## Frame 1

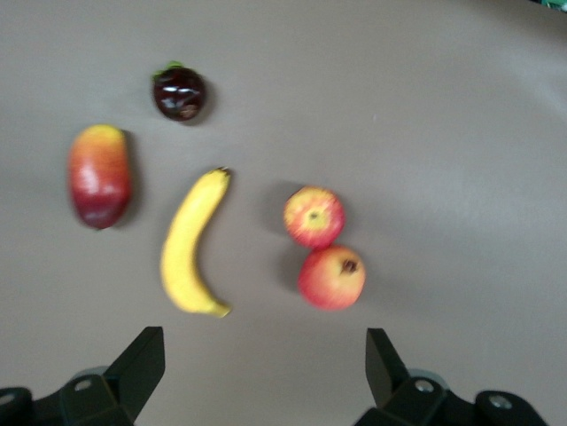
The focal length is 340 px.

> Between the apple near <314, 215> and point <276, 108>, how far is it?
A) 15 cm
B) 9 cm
A
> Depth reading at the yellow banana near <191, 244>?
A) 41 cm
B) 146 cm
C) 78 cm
A
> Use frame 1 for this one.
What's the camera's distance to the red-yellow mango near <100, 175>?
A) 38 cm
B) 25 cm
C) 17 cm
A
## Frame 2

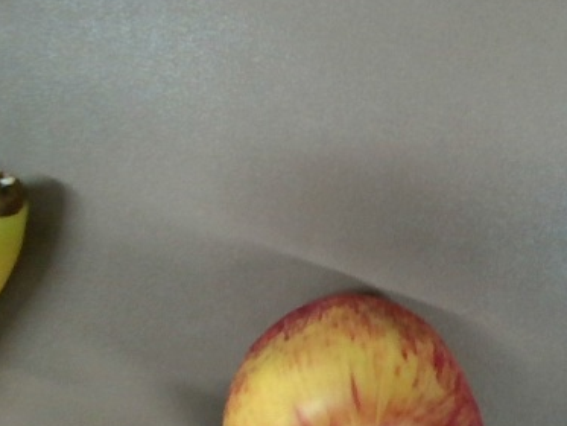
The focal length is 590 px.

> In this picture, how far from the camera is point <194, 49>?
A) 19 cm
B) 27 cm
A
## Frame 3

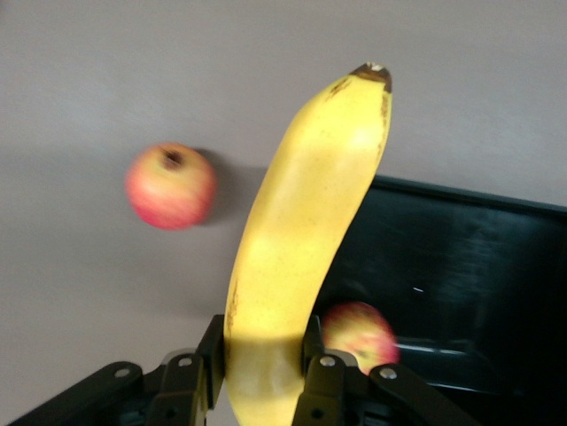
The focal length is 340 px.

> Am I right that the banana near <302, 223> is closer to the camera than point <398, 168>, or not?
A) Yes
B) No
A
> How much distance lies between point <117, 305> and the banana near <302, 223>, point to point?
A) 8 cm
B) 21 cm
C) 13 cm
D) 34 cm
D
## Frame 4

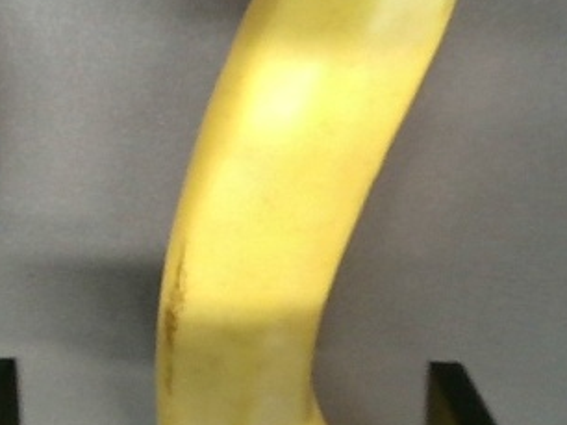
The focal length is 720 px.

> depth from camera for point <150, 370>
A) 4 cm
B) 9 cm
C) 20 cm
C
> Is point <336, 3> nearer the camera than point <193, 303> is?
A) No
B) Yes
B
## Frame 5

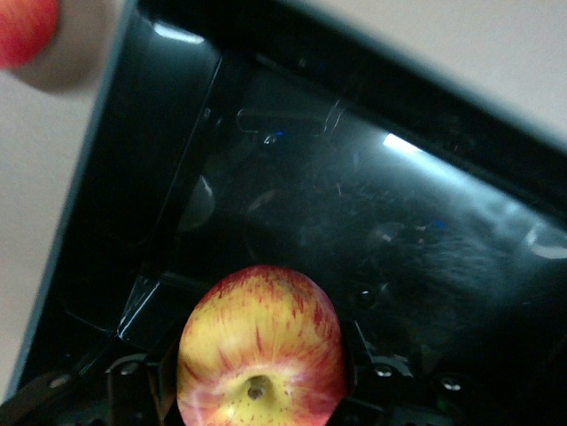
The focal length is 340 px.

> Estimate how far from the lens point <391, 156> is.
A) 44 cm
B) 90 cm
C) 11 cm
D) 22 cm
D
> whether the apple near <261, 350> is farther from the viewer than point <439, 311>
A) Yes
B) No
B
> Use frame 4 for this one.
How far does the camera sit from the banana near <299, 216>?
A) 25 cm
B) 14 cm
B
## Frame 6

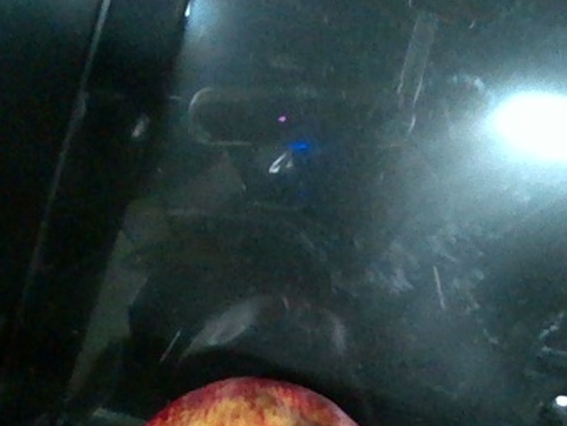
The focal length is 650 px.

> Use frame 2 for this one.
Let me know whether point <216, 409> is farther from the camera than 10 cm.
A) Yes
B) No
A
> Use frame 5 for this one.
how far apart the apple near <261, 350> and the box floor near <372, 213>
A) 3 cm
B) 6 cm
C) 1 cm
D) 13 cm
D
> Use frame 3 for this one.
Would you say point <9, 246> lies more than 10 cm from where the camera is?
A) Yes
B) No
A
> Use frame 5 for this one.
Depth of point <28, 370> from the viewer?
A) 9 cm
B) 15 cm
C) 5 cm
B
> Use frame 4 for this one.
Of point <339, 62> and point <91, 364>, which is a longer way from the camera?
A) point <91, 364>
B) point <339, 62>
A
